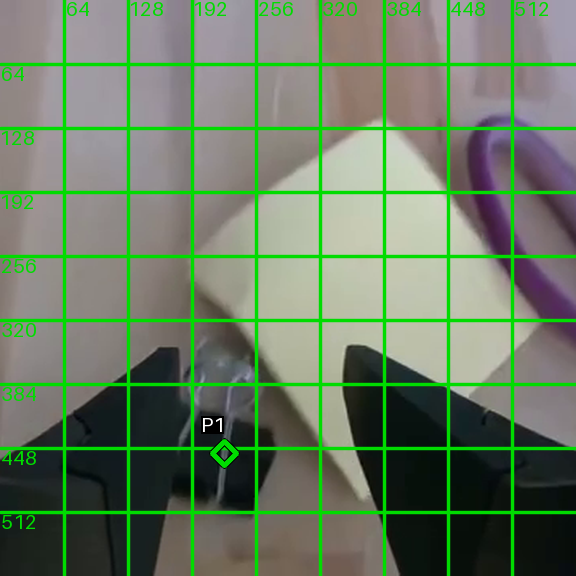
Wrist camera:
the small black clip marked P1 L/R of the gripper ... left
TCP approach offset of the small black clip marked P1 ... 0.9 cm
